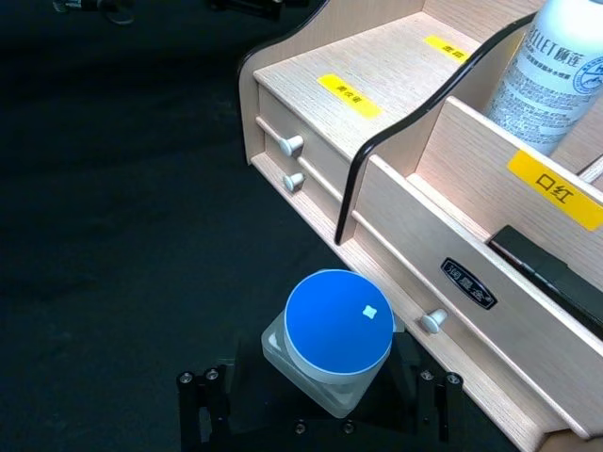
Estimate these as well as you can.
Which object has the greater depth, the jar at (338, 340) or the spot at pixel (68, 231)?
spot at pixel (68, 231)

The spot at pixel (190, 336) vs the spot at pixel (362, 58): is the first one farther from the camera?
Nope.

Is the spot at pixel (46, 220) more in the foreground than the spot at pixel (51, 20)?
Yep.

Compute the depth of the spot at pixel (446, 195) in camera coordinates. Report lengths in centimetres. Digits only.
24.0

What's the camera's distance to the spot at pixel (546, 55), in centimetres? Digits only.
16.5

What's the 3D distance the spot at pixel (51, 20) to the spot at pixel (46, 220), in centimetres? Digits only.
30.6

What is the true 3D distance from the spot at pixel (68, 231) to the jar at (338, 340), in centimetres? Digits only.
21.4

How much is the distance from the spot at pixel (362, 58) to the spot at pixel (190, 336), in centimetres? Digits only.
22.3

